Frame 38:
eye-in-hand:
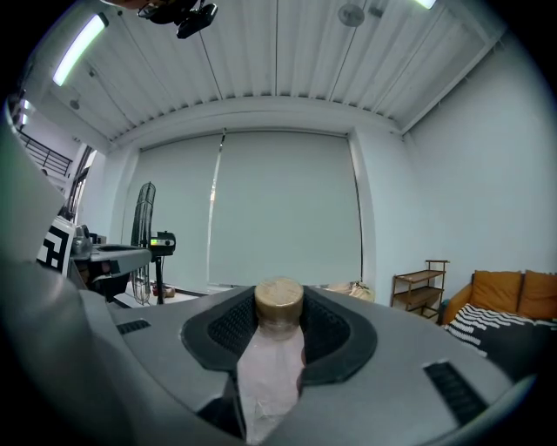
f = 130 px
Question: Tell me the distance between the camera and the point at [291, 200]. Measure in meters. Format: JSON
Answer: {"value_m": 1.43}

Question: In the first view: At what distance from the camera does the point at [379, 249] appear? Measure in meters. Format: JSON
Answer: {"value_m": 1.17}

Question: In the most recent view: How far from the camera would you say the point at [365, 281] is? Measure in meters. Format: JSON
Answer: {"value_m": 1.27}

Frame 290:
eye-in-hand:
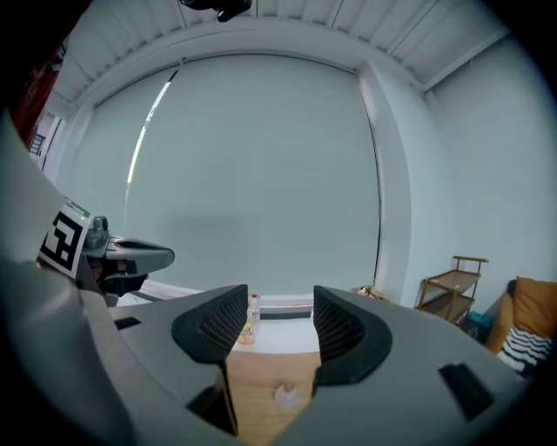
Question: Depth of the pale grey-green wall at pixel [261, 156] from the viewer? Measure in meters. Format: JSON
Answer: {"value_m": 0.68}

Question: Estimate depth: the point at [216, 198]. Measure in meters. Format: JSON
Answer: {"value_m": 0.64}

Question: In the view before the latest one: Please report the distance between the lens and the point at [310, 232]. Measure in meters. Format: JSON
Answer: {"value_m": 1.39}

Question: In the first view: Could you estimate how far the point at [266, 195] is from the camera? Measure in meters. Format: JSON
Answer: {"value_m": 1.43}

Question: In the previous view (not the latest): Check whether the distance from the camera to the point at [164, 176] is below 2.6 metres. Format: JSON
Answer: {"value": true}

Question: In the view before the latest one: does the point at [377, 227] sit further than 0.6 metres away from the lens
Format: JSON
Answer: {"value": true}

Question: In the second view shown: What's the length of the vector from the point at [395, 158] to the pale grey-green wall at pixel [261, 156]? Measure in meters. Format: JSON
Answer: {"value_m": 0.86}

